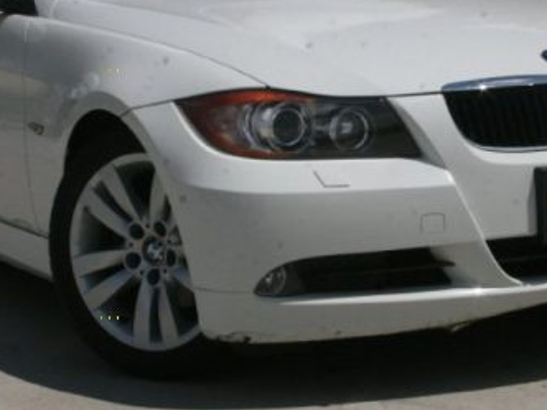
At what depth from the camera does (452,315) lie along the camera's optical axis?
4105 millimetres

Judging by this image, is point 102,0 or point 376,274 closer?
point 376,274

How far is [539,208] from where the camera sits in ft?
13.4

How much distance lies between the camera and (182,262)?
432 cm

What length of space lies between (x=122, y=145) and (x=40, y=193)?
24.9 inches

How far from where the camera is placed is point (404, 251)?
4.05 m

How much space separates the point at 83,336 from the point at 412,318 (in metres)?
1.14

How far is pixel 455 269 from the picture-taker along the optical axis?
13.4ft

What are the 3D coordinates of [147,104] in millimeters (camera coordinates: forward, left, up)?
(4236, 357, 284)

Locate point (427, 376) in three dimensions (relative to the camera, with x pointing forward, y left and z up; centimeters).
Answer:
(443, -45, -50)

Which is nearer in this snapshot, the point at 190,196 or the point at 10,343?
the point at 190,196

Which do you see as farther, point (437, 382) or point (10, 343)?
point (10, 343)

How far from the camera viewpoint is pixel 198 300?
4.16 m

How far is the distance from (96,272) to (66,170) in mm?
334

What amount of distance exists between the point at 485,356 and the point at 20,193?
165 cm

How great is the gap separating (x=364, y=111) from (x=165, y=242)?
29.3 inches

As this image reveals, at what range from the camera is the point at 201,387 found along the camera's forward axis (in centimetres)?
443

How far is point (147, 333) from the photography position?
14.6 feet

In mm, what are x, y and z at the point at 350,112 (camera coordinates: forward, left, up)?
(4029, -207, 249)

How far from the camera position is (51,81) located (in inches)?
187

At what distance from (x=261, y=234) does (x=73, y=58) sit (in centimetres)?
107
